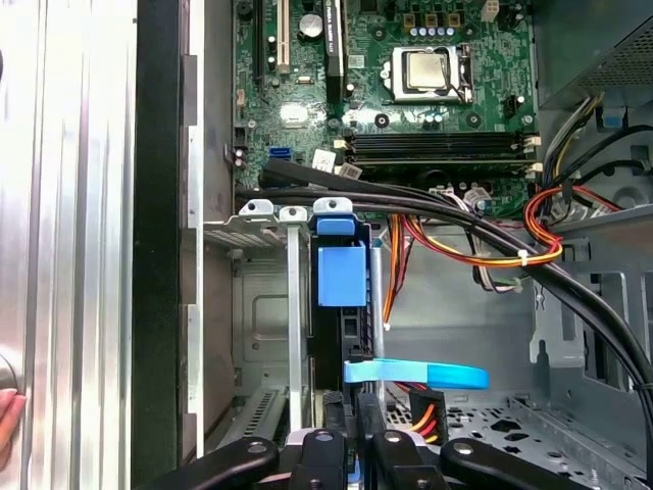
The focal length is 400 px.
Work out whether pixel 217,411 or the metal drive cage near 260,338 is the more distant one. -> the metal drive cage near 260,338
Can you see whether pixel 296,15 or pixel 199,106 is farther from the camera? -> pixel 296,15
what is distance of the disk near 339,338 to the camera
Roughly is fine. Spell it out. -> eighteen centimetres
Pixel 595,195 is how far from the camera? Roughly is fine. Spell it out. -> twenty-eight centimetres
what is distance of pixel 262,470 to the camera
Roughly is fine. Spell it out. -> ten centimetres
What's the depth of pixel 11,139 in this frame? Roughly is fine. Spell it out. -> thirty-four centimetres
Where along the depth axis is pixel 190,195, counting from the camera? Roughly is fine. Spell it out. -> seventeen centimetres
